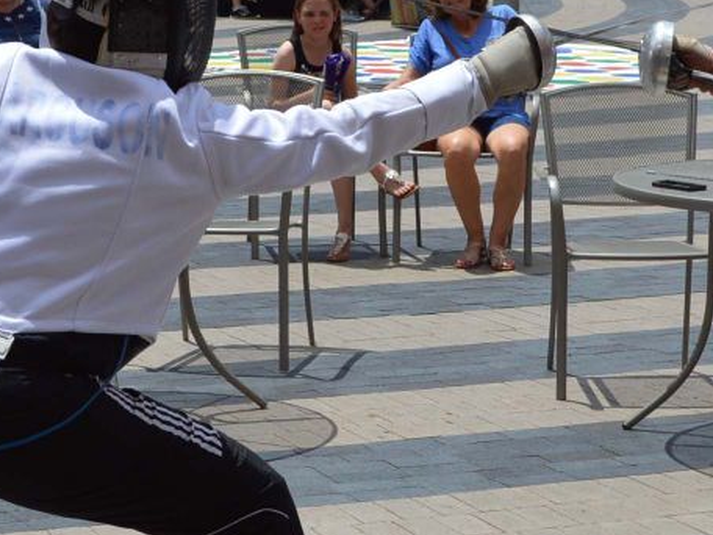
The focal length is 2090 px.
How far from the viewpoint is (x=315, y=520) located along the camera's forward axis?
6.24m

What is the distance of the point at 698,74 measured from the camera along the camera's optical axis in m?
4.15

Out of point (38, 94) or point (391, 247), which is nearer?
point (38, 94)

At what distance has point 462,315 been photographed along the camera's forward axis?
8.98 metres

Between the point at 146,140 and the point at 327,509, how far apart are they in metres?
2.58

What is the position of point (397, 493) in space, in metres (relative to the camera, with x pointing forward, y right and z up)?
(6.49, 0.13, -0.70)

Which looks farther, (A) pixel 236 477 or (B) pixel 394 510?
(B) pixel 394 510

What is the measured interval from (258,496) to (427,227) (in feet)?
22.7

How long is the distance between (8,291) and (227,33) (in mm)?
15773

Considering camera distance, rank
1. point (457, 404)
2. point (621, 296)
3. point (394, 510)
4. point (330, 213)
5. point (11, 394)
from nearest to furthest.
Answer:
point (11, 394) < point (394, 510) < point (457, 404) < point (621, 296) < point (330, 213)

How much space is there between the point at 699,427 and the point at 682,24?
1387 cm

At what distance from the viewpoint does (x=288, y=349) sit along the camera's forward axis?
8.25 m

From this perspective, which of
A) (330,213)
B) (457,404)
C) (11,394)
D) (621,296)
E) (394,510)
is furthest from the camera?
(330,213)

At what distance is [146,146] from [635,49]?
1.09 m

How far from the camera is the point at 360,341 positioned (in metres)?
8.57

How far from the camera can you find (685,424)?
732cm

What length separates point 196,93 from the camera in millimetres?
4106

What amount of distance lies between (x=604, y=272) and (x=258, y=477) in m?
6.04

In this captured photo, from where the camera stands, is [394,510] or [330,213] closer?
[394,510]

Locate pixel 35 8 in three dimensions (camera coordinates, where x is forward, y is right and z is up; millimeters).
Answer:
(9638, -1446, 1172)

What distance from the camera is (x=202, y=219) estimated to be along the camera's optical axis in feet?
13.4

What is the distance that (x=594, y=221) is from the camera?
11.1m

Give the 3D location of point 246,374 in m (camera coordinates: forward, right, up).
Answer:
(8.05, -0.42, -0.41)
